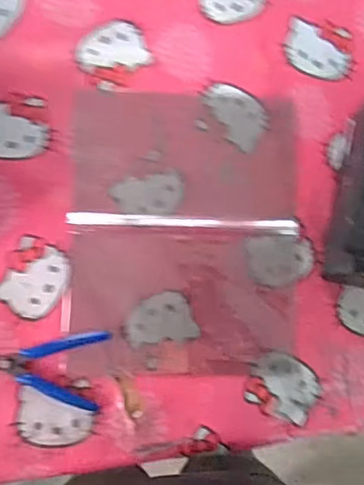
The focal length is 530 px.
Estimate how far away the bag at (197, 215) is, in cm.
61.3
